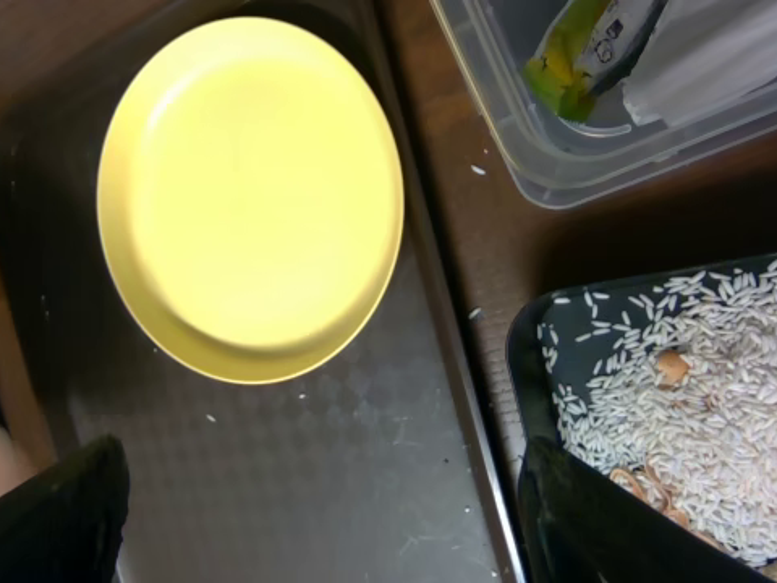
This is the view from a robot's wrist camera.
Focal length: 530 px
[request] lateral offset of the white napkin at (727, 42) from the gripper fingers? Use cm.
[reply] 12.6 centimetres right
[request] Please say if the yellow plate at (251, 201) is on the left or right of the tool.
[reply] left
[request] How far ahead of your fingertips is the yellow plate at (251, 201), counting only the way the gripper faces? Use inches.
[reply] approximately 8.1 inches
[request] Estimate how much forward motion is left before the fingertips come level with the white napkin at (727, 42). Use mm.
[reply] approximately 107 millimetres
